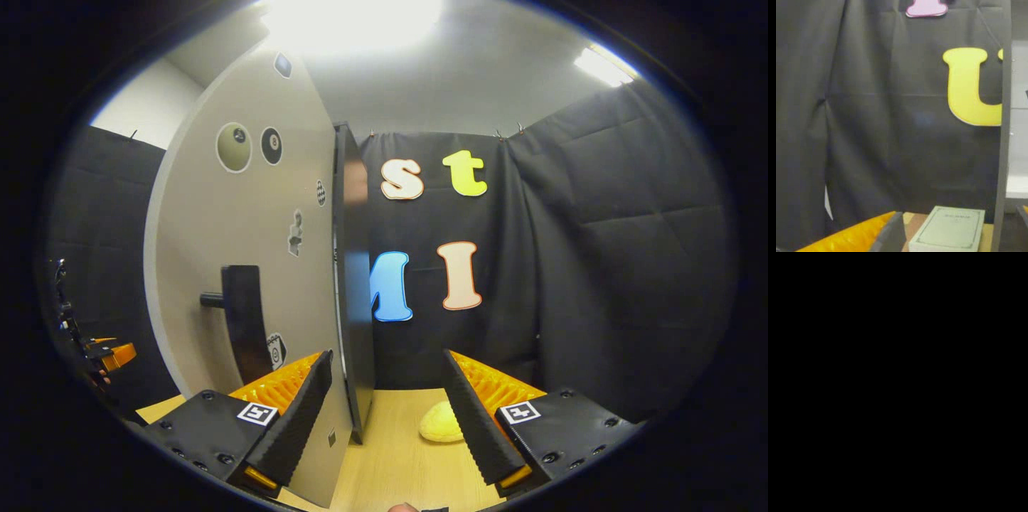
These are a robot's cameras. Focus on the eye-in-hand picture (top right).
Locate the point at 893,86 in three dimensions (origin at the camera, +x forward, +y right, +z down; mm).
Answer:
(1015, -38, -183)

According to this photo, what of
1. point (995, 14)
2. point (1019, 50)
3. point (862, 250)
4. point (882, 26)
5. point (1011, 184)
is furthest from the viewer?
point (882, 26)

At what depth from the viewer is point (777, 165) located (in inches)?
35.57

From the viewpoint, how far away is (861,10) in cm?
105.8

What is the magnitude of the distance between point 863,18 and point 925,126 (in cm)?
63.8

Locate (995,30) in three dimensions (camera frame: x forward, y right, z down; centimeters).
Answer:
(85.7, 36.1, -42.6)

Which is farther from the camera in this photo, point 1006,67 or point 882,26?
point 882,26

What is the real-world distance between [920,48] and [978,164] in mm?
573

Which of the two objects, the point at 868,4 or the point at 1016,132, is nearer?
the point at 1016,132

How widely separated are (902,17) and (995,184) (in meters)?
0.884

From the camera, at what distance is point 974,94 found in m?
0.875

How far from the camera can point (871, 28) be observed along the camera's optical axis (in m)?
1.044

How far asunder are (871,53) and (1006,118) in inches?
31.24

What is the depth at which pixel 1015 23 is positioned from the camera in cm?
64.3

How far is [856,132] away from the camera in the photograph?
3.545ft

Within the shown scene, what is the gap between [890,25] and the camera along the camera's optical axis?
1.015 meters

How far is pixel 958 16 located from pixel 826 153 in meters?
0.891

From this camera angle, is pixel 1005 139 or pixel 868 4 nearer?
pixel 1005 139

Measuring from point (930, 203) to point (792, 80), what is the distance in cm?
80.3

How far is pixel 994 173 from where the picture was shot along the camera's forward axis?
0.867 metres

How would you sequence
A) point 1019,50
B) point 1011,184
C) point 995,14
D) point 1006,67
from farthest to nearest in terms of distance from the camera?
point 995,14, point 1019,50, point 1011,184, point 1006,67

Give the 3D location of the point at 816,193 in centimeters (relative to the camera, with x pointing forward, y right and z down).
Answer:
(105.3, -39.8, 35.2)

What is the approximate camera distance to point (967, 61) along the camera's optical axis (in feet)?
2.904
